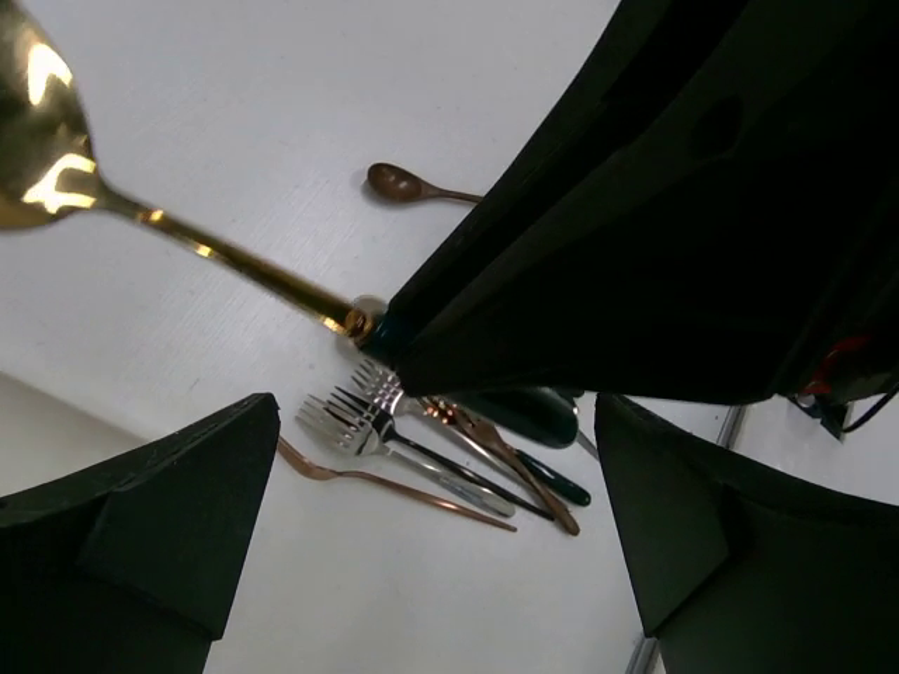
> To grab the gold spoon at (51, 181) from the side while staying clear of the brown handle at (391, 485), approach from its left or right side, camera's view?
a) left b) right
a)
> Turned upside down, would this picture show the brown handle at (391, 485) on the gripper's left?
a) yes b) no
b)
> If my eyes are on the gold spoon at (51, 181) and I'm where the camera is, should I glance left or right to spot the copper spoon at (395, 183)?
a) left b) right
b)
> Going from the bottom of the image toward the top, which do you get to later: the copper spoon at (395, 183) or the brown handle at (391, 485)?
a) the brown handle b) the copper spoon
b)
